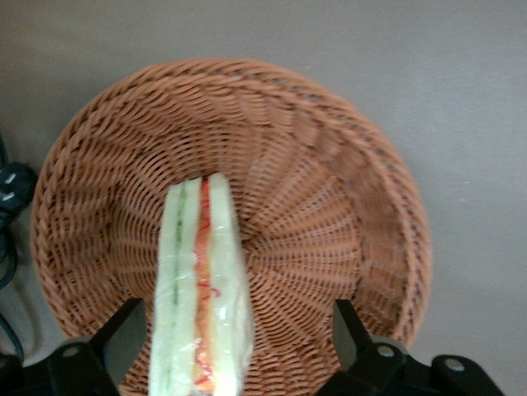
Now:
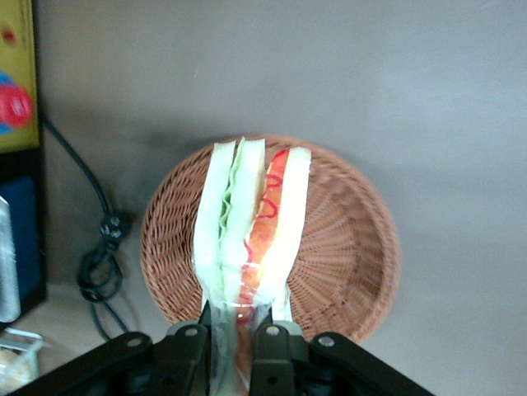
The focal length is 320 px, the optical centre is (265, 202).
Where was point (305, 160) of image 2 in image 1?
moved
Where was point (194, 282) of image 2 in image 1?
[120, 283]
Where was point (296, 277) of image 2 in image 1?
[266, 295]
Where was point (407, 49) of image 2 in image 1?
out of view
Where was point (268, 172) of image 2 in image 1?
moved
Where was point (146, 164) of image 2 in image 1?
[66, 98]
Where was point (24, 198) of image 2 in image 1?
out of view
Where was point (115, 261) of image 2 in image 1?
[10, 236]
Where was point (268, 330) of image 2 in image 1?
on the gripper
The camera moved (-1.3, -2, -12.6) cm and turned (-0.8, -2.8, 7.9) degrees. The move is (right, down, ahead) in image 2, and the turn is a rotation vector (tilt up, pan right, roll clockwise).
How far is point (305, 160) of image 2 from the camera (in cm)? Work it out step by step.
Same point in image 1: it moved, so can't triangulate
Depth by eye ~ 14.9 cm
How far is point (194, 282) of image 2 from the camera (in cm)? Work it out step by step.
Same point in image 1: (120, 283)
Lens distortion: small
With the camera's turn undone = (120, 283) rotated by (0.8, 2.8, -7.9) degrees = (151, 294)
Shift in x = 151 - 194 = -43 px
Pixels from centre = 151 - 265 = -114 px
Depth = (focal length * move right - pixels from centre * move ahead) / shift = (320 * (-1.3) - (-114) * (-12.6)) / (-43) = (-416 - 1436.4) / (-43) = -1852.4 / (-43) = 43.1 cm
